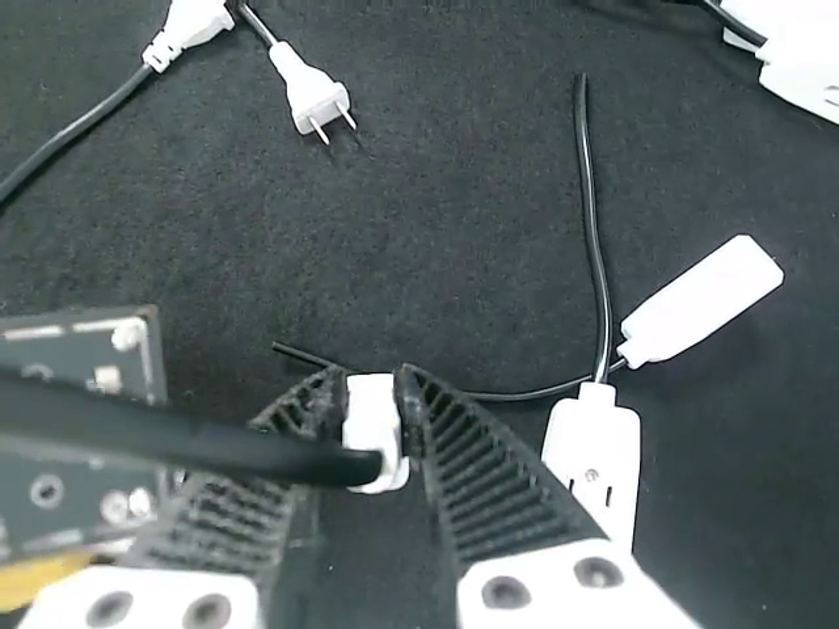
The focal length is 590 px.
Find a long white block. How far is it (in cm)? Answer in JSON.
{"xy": [702, 300], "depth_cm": 19.8}
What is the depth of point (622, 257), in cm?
23.0
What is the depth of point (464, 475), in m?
0.097
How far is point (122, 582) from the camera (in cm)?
7.4
